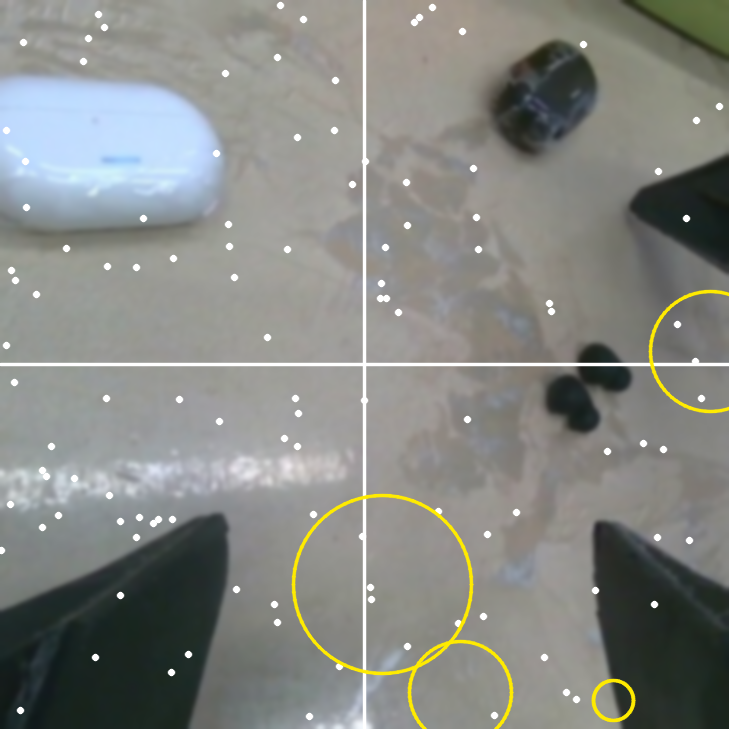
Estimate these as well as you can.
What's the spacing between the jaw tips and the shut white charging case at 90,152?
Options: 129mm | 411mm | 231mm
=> 129mm
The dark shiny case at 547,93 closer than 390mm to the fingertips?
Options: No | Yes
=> Yes
